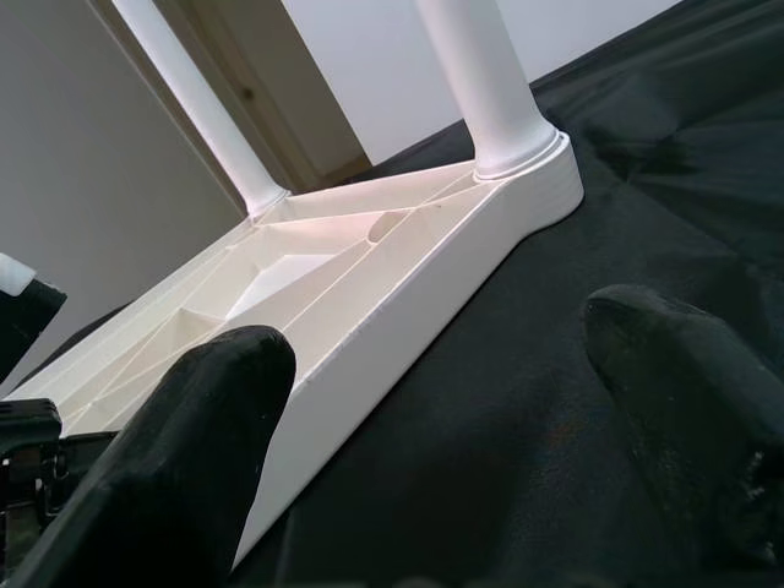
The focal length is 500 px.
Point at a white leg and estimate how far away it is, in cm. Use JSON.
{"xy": [512, 135], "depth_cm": 25.5}
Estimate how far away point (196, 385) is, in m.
0.07
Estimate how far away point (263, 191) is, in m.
0.50
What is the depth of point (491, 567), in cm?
13.4
